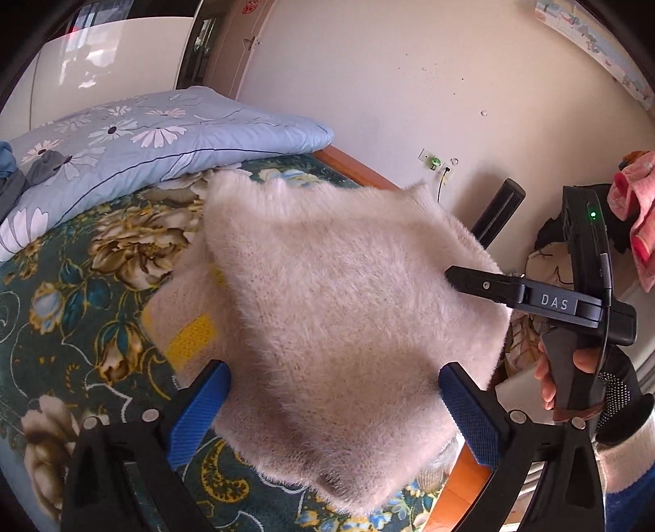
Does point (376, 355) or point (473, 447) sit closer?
point (473, 447)

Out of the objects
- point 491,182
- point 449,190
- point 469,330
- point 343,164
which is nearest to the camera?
point 469,330

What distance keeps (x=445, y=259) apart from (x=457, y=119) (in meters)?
1.59

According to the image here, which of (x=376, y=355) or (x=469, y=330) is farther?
(x=469, y=330)

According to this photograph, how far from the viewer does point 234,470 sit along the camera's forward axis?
0.16 meters

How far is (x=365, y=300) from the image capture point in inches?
4.47

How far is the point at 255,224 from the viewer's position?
0.388ft

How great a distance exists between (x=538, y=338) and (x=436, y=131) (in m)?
1.36

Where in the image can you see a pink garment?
(644,204)

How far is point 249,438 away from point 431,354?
3.55 inches

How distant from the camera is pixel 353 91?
145.9 cm

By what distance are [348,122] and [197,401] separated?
2024 mm

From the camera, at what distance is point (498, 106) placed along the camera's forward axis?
38.21 inches

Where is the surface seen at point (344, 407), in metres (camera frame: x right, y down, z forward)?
(0.004, 0.042, 0.082)

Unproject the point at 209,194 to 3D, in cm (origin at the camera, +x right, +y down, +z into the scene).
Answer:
(-7.8, -6.0, 13.9)

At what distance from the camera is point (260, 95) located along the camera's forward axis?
1.91m

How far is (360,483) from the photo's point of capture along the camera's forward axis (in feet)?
0.22

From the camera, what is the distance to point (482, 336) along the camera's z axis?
0.14 meters
